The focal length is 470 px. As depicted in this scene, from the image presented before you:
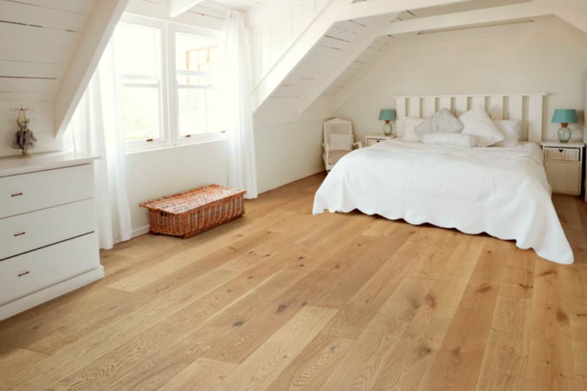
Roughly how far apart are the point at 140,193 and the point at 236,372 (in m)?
2.52

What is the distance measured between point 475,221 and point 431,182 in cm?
49

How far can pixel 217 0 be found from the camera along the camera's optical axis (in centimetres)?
455

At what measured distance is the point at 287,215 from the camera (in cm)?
472

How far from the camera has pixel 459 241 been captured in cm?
384

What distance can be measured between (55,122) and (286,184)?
3469 millimetres

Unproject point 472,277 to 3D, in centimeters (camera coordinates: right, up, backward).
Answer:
(117, -53, -309)

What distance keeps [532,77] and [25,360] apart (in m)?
5.87

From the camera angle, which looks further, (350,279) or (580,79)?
(580,79)

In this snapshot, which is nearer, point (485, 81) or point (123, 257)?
point (123, 257)

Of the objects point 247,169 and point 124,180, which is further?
point 247,169

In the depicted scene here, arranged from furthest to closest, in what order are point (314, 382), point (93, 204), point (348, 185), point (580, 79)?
point (580, 79) → point (348, 185) → point (93, 204) → point (314, 382)

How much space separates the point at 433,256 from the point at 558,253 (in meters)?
0.85

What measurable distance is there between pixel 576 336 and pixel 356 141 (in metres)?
5.14

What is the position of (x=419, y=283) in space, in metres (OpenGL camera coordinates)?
(0.79, -0.56, -2.99)

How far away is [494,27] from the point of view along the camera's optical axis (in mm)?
5832

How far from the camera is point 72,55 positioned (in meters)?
2.93

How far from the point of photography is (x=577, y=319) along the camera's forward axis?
8.11 ft

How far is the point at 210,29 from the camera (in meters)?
4.73

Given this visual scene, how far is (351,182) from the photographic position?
15.0 feet

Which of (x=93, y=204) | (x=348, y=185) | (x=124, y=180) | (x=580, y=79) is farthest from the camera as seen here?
(x=580, y=79)

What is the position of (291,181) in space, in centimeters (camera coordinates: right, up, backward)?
(-3, 19, -645)

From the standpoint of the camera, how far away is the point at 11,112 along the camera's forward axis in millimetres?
3002
